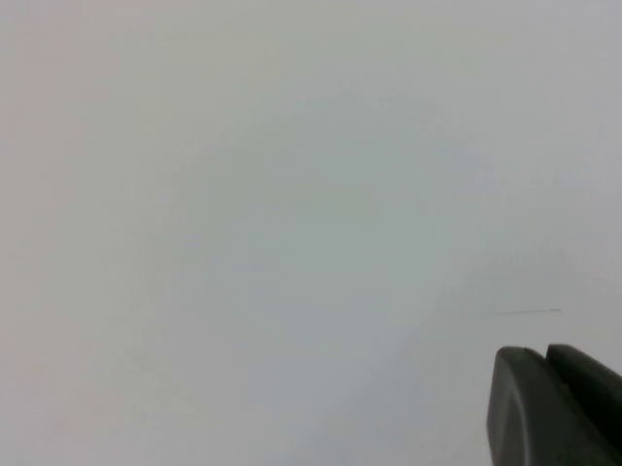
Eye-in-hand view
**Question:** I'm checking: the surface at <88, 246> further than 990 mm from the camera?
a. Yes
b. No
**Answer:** b

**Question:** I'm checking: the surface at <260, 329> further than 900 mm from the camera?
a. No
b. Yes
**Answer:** a

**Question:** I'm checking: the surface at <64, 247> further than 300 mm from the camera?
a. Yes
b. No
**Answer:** a

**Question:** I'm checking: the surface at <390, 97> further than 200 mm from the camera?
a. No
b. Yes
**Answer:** b

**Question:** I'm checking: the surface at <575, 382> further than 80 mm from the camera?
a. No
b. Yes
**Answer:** b

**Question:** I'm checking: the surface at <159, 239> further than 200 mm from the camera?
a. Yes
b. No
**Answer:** a

